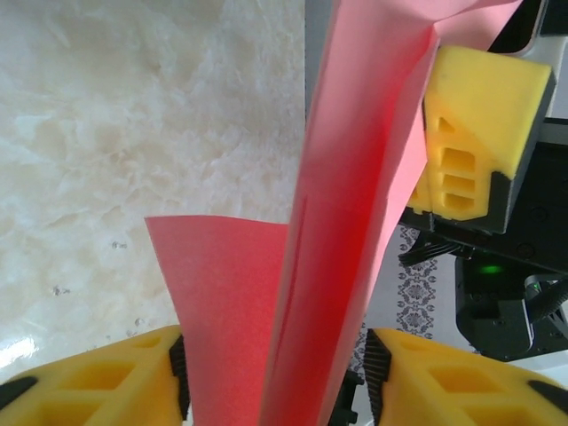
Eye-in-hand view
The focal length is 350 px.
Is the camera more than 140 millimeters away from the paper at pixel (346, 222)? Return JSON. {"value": false}
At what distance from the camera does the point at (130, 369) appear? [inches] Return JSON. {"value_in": 2.8}
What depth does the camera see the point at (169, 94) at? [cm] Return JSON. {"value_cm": 31.6}
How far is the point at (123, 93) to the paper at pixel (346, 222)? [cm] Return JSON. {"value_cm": 25.1}
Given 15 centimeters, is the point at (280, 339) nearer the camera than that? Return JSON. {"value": true}
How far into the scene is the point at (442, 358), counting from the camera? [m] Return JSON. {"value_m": 0.072}
